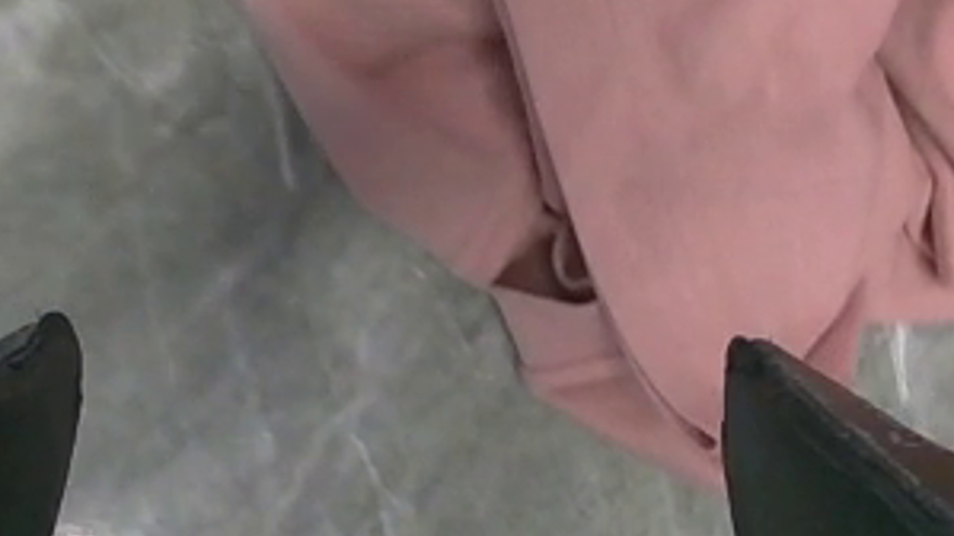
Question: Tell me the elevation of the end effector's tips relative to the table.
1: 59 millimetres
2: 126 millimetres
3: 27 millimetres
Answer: 2

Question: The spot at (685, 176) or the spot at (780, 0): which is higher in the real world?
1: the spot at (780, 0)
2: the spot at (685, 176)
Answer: 1

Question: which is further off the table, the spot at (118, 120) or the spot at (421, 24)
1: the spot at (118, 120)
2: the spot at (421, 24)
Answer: 2

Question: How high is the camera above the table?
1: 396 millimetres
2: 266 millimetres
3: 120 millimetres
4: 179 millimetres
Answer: 2

